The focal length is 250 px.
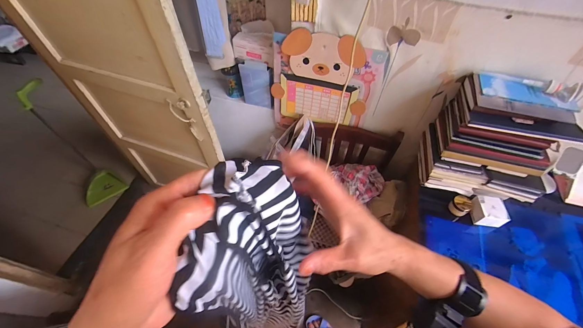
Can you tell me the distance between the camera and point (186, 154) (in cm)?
120.7

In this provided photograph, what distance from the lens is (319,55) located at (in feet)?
2.576

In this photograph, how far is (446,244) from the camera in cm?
73.4

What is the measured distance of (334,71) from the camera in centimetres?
80.8

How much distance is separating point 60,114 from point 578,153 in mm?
2713

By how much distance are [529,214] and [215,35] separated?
1123 millimetres

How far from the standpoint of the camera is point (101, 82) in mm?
1009

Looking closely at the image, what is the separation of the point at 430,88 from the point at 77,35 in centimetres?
117.3

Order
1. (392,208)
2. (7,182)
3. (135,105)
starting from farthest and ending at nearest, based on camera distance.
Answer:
1. (7,182)
2. (135,105)
3. (392,208)

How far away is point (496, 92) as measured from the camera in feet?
2.108

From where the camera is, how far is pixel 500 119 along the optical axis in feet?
2.123

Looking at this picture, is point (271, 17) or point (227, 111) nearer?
point (271, 17)

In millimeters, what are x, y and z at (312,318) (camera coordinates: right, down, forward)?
(110, 798, 1311)

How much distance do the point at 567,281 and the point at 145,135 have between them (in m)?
1.614

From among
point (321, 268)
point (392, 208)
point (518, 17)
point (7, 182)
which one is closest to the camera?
point (321, 268)

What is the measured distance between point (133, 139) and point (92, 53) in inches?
19.45

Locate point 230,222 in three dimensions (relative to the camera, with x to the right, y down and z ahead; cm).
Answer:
(-4.8, 4.6, 19.9)

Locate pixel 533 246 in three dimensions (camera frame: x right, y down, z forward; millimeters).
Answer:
(688, 234, 720)

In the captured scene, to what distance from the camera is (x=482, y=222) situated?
740 mm

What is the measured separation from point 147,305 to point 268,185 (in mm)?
116

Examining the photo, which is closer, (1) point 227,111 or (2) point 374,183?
(2) point 374,183

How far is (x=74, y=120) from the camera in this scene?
1.835 meters

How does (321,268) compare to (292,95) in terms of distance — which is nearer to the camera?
(321,268)
